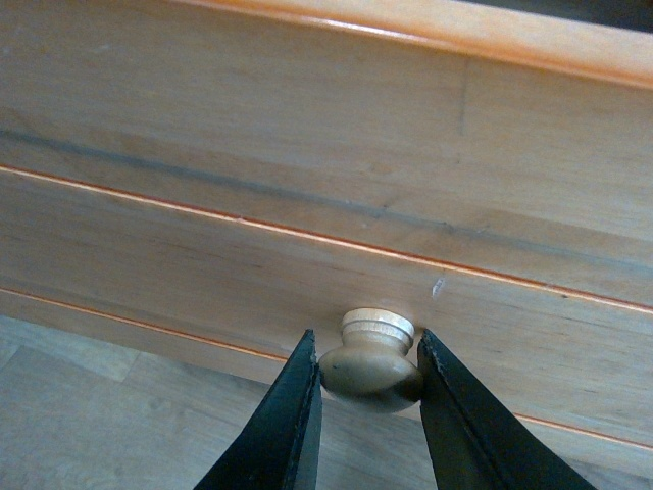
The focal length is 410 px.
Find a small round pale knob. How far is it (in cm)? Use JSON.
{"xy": [371, 360], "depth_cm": 8.4}
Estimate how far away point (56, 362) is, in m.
0.45
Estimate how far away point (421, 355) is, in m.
0.08
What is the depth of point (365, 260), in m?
0.08
